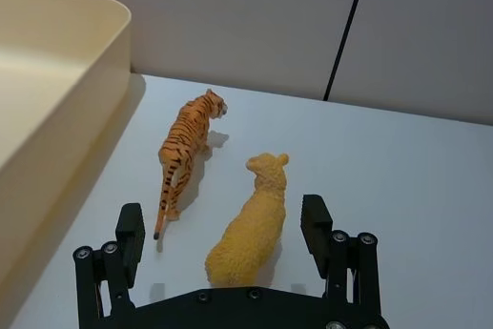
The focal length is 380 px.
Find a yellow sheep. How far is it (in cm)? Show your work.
Location: (255, 217)
Endpoints: (237, 215), (281, 233)
Size in pixels = √((281 − 237)² + (233 − 215)²) = 48 px
Actual size ≈ 2.7 cm
Depth = focal length × actual size / size in pixels = 380 × 2.7 / 48 = 21.4 cm
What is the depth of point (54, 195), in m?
0.255
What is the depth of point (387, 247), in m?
0.278
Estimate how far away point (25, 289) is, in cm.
22.7
